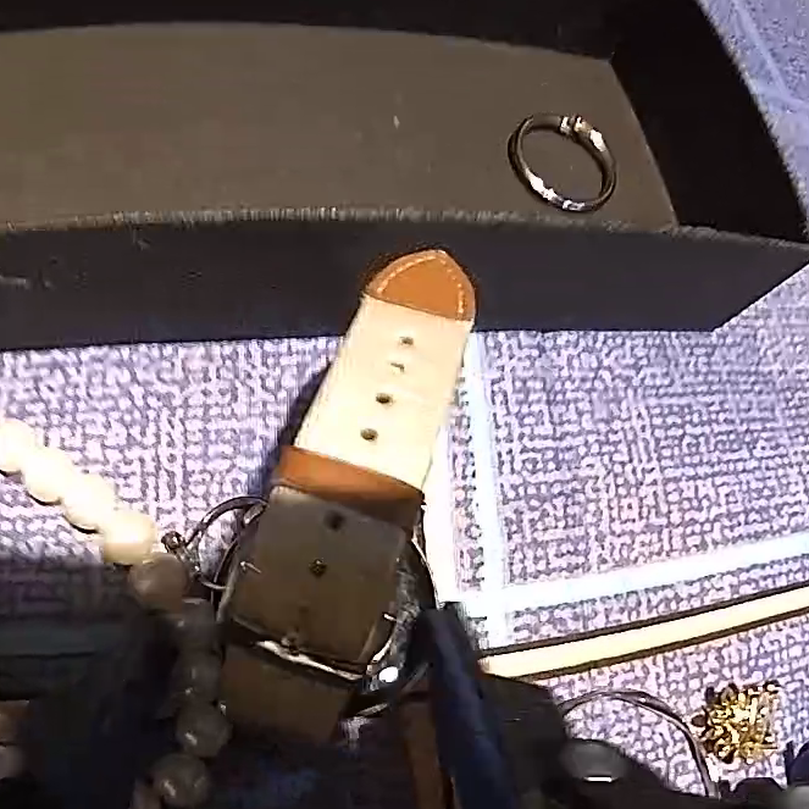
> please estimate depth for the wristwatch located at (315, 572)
0.100 m
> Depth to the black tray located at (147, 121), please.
0.164 m
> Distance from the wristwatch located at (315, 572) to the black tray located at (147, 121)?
0.119 m
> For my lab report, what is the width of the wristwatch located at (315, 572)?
0.020 m
